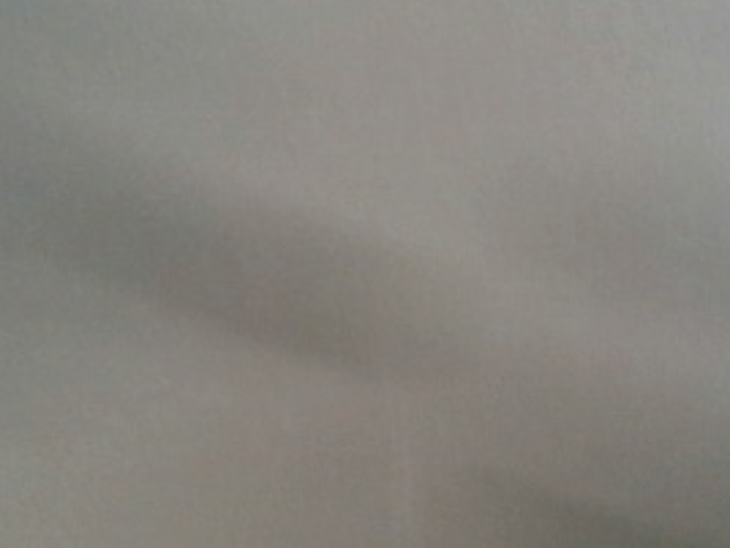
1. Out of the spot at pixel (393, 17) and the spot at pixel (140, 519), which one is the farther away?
the spot at pixel (140, 519)
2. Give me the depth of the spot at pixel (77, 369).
28.0 cm
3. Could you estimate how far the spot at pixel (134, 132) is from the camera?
26.2 cm
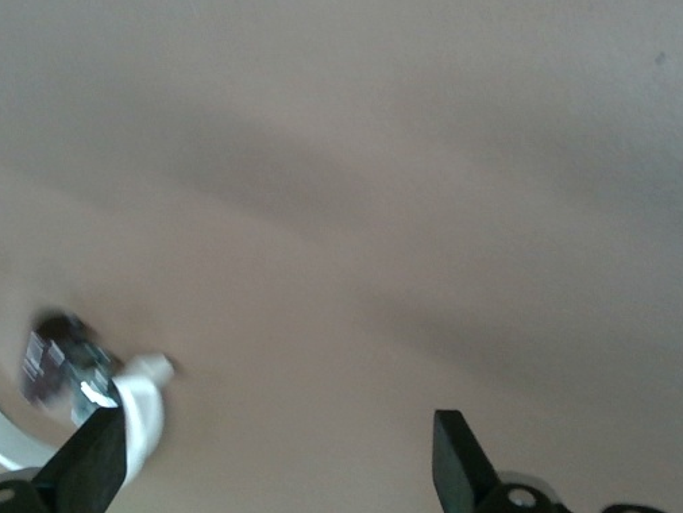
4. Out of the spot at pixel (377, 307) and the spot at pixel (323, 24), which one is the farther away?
the spot at pixel (377, 307)
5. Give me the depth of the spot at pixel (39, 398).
33.6 cm
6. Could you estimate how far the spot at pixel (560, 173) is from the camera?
24.4 cm
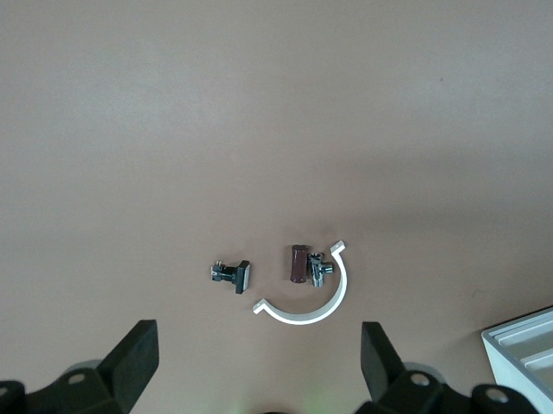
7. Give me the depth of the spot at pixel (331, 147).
56.4 cm
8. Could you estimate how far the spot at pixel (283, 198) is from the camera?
58.2 cm
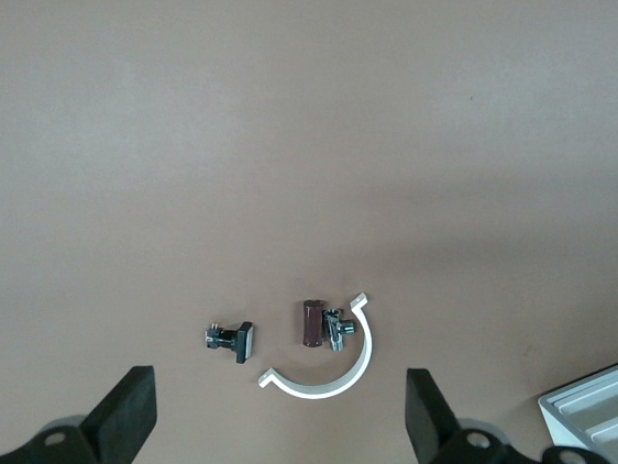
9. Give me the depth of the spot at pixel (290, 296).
60.8 cm
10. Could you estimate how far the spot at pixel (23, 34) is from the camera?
52.7 cm
